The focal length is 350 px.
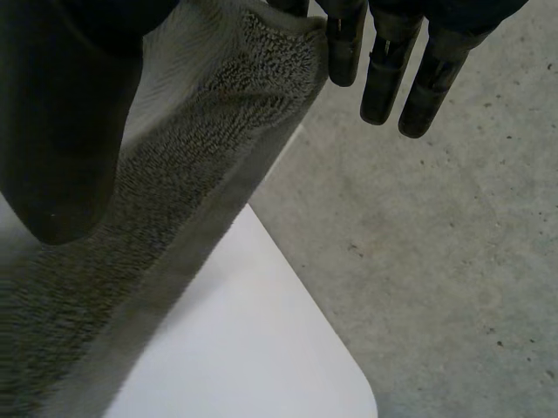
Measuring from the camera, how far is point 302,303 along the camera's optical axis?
0.543m

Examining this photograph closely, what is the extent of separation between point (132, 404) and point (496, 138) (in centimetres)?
50.6

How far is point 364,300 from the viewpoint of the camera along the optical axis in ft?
1.820

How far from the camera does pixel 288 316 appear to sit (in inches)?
19.28

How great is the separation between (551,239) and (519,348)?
168 mm

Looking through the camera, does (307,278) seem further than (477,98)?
Yes

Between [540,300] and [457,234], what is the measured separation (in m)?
0.140

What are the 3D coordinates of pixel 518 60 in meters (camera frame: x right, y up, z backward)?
(0.306, 0.184, -0.429)

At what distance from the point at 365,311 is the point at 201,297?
0.982 ft

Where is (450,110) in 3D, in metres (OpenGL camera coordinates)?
(0.237, 0.131, -0.464)

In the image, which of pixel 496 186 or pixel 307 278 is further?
pixel 307 278

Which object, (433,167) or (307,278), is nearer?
(433,167)

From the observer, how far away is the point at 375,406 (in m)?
0.550

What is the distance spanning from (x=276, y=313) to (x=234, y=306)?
8.5cm

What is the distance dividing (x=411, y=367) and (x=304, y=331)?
0.657 feet

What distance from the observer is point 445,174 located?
18.92 inches

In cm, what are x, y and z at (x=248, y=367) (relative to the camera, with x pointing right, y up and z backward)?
(-3.0, -17.2, -36.4)

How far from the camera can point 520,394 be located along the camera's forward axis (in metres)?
0.504

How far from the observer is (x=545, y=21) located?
414 millimetres

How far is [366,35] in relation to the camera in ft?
1.574

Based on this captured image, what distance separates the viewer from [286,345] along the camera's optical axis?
1.458 feet
